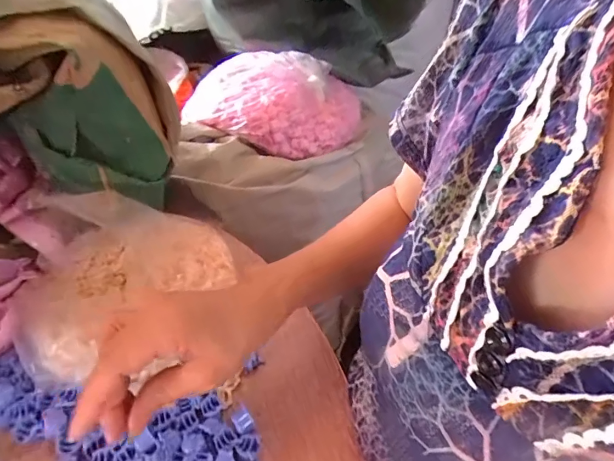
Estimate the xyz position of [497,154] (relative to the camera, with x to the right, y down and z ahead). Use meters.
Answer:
(0.091, -0.036, 0.200)

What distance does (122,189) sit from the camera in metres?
0.472

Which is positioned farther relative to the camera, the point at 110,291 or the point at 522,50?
the point at 110,291

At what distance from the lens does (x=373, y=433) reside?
0.957 ft

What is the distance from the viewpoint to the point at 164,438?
323 millimetres

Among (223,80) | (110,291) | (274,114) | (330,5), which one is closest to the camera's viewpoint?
(110,291)

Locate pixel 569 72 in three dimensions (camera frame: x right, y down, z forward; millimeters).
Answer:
(110, -66, 174)

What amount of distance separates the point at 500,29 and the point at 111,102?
1.073 feet

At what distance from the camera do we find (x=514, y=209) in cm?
17.4

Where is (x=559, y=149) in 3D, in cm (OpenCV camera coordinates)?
(10.3, -3.3, 17.1)

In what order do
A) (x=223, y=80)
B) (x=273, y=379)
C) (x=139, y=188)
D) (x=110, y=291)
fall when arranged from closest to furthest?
(x=273, y=379) → (x=110, y=291) → (x=139, y=188) → (x=223, y=80)

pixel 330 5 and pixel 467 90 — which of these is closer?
pixel 467 90

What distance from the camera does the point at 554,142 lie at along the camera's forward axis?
0.174m

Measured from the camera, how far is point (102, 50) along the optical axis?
361 mm

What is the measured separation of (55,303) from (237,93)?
424mm

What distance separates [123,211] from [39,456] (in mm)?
227

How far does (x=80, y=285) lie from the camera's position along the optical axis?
1.376 ft

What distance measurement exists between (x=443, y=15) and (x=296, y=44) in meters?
0.630

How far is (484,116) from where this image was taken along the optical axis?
8.23 inches

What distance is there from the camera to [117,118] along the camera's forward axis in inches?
16.30

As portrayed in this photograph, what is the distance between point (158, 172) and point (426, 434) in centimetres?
42.7

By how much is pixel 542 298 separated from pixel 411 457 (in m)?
0.133

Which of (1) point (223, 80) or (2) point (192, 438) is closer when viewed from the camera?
(2) point (192, 438)
